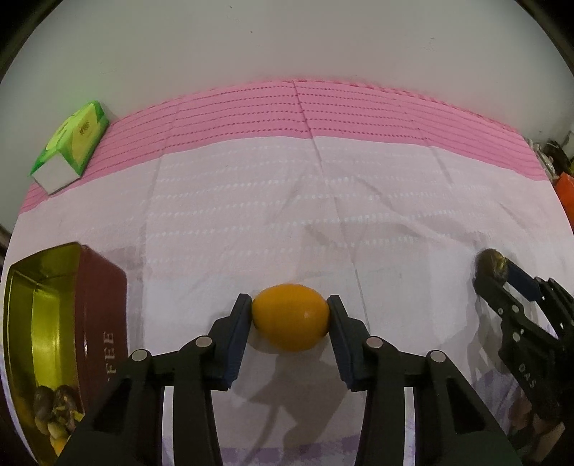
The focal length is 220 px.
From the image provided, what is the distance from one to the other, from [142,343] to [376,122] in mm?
308

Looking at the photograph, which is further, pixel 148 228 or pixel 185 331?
pixel 148 228

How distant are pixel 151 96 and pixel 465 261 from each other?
1.431 ft

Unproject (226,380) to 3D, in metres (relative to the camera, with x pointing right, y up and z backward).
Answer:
(-0.020, -0.046, -0.061)

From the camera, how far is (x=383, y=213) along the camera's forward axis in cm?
15.8

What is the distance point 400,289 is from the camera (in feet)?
0.435

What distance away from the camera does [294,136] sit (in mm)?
197

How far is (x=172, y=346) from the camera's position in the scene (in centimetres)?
11.4

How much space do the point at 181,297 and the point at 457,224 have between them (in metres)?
0.229

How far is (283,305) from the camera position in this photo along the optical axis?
9.7cm

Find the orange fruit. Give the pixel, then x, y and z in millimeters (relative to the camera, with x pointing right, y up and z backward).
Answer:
(291, 317), at (1, -33, -95)

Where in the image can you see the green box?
(72,143)

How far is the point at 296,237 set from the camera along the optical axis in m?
0.149

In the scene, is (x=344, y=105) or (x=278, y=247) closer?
(x=278, y=247)

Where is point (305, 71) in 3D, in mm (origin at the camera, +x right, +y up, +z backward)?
(25, 245, -244)

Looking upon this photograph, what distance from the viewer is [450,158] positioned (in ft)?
0.649

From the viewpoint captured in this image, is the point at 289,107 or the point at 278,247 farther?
the point at 289,107

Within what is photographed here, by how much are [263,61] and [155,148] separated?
185mm

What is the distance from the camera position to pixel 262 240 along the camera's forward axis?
0.483ft
